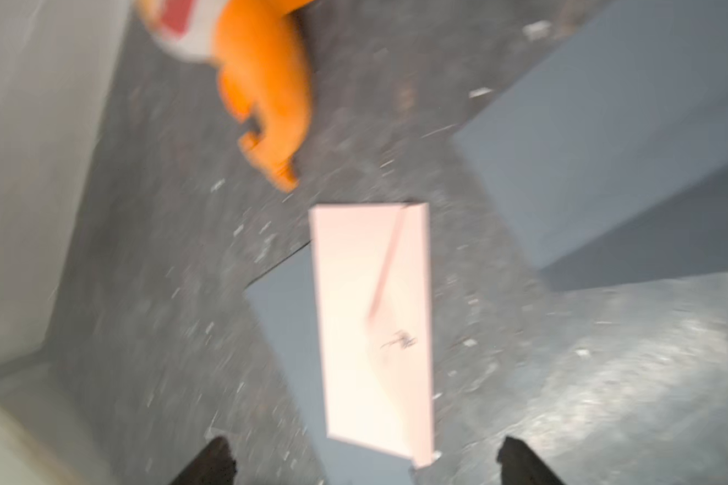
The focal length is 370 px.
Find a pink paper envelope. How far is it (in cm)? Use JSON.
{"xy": [371, 238], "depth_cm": 32.7}
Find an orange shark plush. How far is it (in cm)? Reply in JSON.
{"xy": [217, 0], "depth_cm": 26.7}
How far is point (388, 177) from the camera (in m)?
0.31
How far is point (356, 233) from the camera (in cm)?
33.3
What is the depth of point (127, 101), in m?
0.46
